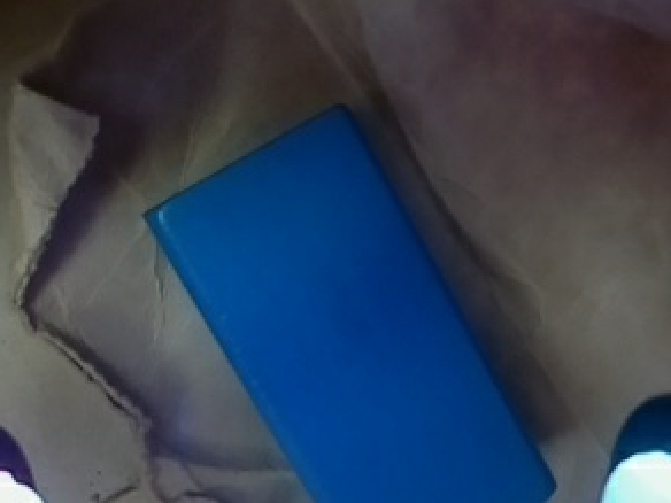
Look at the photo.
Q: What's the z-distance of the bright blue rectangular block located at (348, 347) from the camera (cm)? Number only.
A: 11.2
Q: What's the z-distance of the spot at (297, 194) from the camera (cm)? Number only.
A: 11.1
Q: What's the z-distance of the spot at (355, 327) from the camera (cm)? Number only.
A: 11.2
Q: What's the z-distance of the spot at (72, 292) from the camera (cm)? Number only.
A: 12.0
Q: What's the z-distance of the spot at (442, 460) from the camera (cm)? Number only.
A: 11.4
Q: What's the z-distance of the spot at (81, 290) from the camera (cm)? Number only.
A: 12.0
